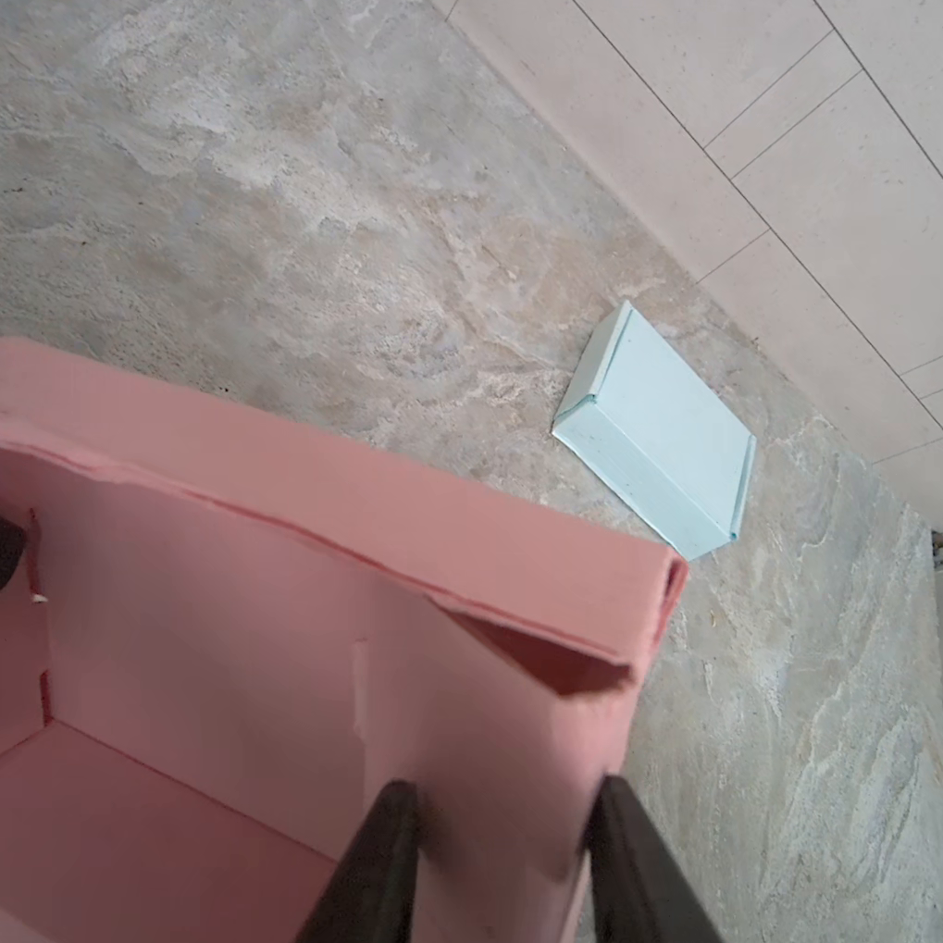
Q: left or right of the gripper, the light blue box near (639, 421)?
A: Right.
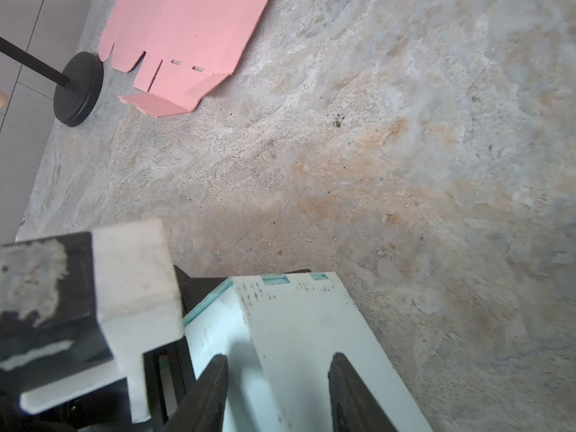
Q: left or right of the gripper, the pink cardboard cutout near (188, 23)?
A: Left.
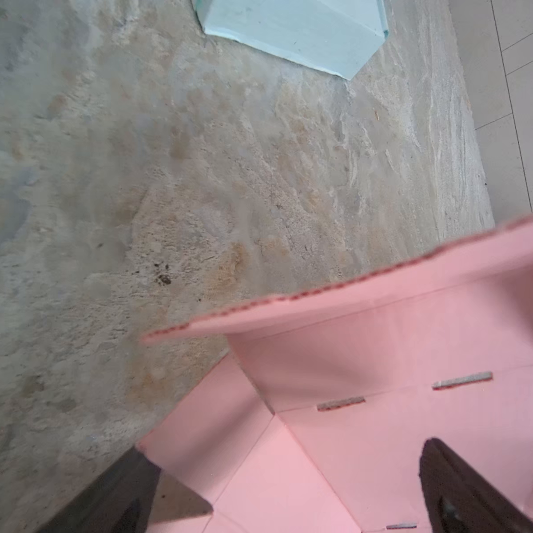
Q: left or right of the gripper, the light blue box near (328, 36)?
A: Right.
